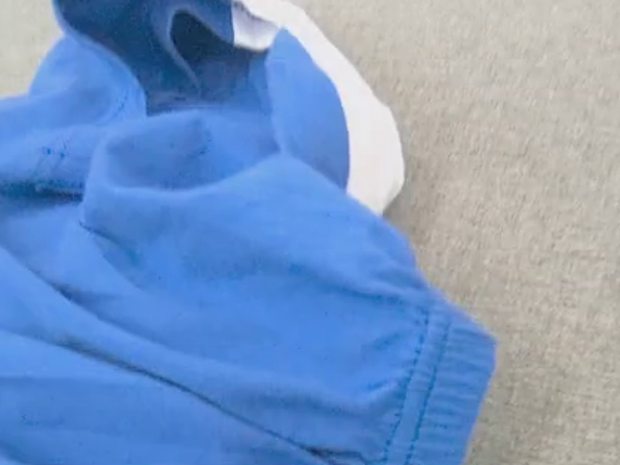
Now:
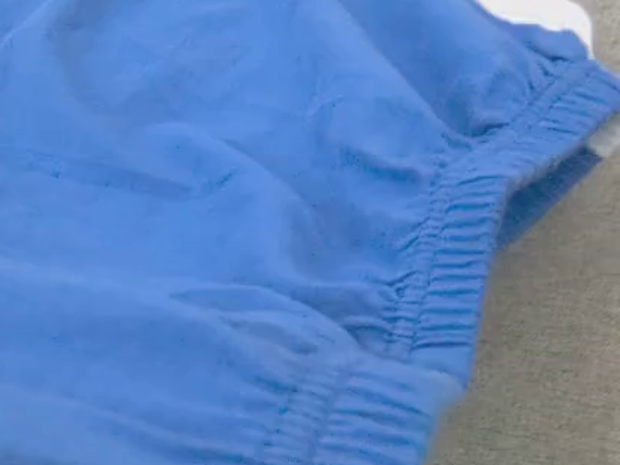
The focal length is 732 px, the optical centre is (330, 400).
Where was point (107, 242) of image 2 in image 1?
out of view
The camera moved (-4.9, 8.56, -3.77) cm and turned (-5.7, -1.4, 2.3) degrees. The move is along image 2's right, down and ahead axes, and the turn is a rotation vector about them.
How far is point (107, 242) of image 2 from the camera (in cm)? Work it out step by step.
In image 1: out of view, so can't triangulate
Estimated depth ≈ 20.7 cm
